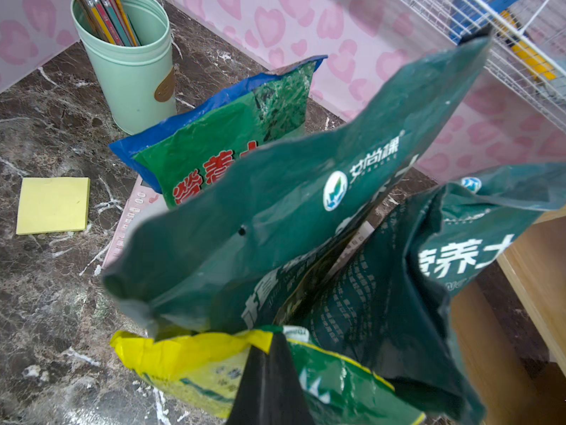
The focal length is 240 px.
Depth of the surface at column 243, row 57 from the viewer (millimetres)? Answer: Looking through the camera, the surface at column 243, row 57 is about 547 millimetres away.
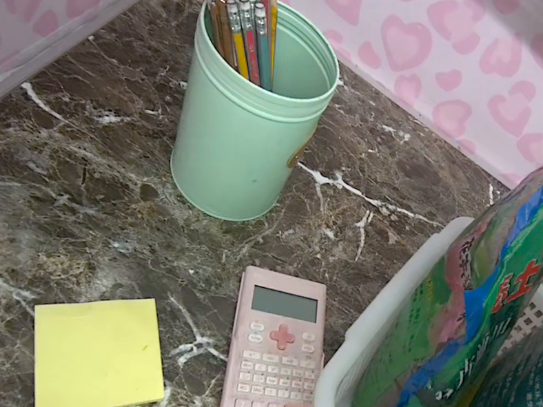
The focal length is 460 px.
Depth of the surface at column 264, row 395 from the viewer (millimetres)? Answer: Looking through the camera, the surface at column 264, row 395 is about 372 millimetres away.
